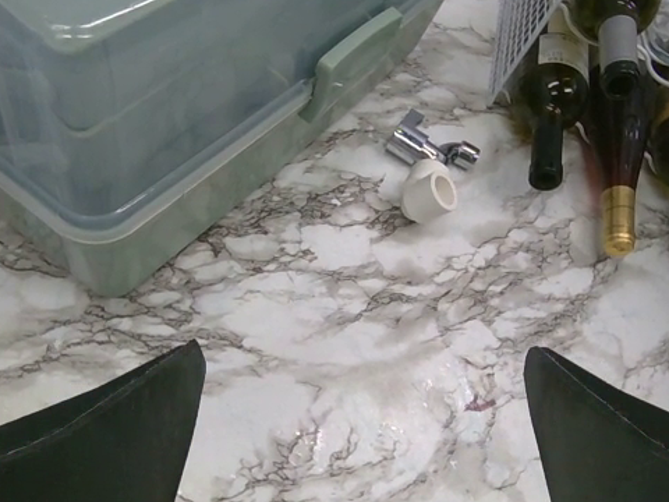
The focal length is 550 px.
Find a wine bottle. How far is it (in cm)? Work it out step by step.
Pixel: (548, 101)
Edge pixels: (515, 88), (583, 110)
Size in pixels = sqrt((583 - 515)**2 + (110 - 88)**2) = 71 px
Actual size ~ 6.8 cm
Depth = focal length * actual size / size in pixels = 550 * 6.8 / 71 = 52.7 cm
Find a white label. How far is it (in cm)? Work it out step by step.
Pixel: (565, 49)
Edge pixels: (539, 43), (587, 59)
Size in pixels = sqrt((587 - 539)**2 + (59 - 43)**2) = 51 px
Actual size ~ 4.9 cm
Depth = focal length * actual size / size in pixels = 550 * 4.9 / 51 = 52.8 cm
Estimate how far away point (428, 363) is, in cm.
41.8
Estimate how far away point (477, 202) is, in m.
0.508
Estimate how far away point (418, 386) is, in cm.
40.6
